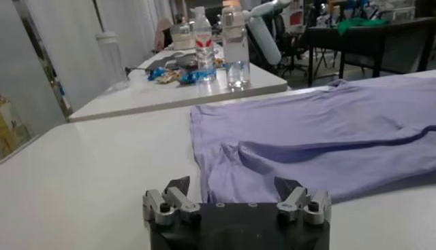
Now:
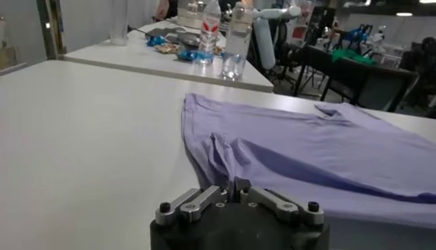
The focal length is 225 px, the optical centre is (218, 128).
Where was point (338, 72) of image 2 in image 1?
[350, 44]
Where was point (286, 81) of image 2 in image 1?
[297, 70]
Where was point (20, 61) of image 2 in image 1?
[33, 134]
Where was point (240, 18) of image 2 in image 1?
[230, 23]
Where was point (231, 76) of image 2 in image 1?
[239, 85]
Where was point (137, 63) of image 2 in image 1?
[140, 102]
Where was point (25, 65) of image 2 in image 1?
[39, 137]
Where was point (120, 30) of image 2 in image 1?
[120, 75]
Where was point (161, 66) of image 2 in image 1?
[165, 98]
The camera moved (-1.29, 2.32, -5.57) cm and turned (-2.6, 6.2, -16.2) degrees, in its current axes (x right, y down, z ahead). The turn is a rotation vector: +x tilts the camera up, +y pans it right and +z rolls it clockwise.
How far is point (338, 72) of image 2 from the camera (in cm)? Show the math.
Same point in image 1: (350, 44)
Lens distortion: small
With the camera's turn undone = (350, 44) rotated by (2.6, -6.2, 16.2) degrees = (339, 73)
Parallax in x = 339 − 338 = 1 px, too small to triangulate
Estimated depth ≈ 237.4 cm
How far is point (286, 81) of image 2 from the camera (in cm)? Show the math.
Same point in image 1: (297, 70)
Lens distortion: small
With the camera's turn undone = (297, 70) rotated by (2.6, -6.2, 16.2) degrees = (285, 82)
Parallax in x = 285 − 286 = -1 px, too small to triangulate
Estimated depth ≈ 405.3 cm
